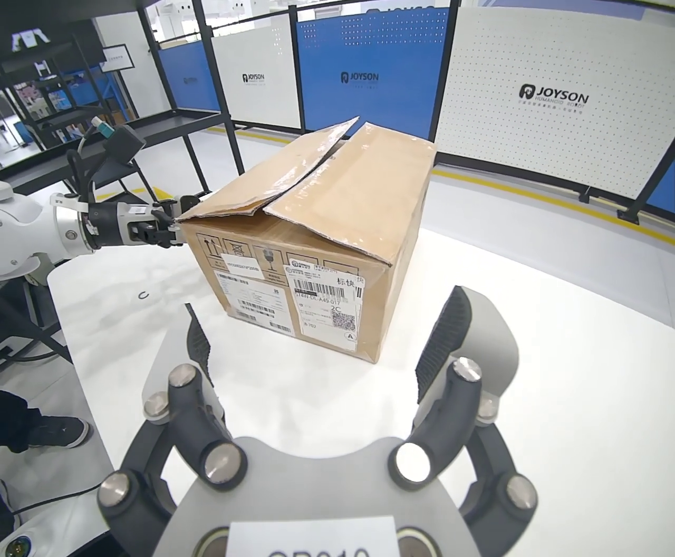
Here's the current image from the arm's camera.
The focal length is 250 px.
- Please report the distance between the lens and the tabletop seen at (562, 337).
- The depth is 32.4 cm.
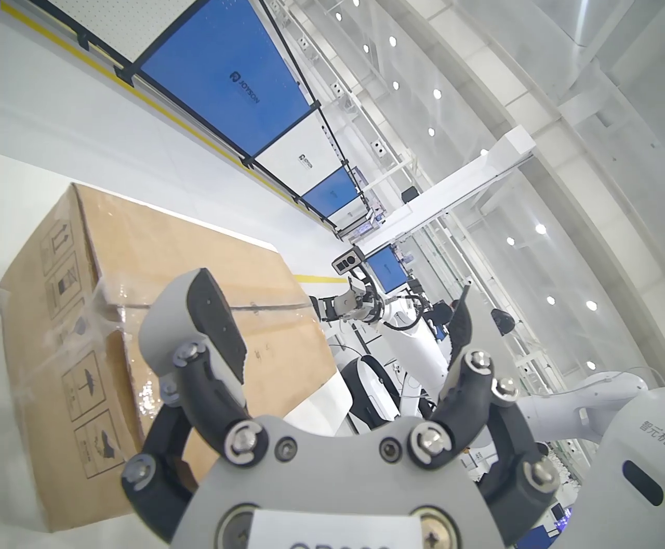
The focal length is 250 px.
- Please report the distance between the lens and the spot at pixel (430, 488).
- The depth is 5.1 cm.
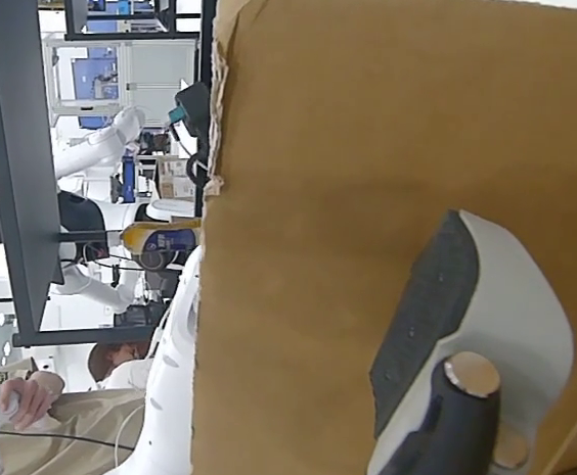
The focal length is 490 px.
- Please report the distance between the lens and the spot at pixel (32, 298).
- The depth is 70.1 cm.
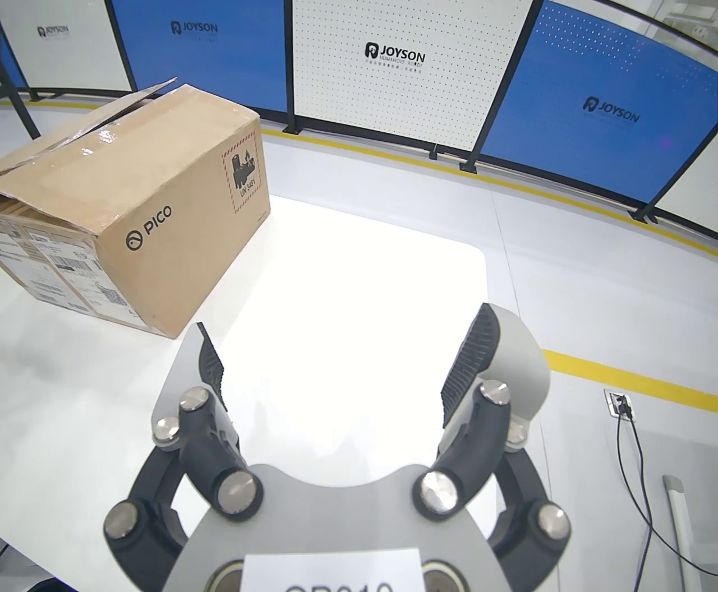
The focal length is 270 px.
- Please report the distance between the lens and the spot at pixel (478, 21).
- The depth is 149.0 cm.
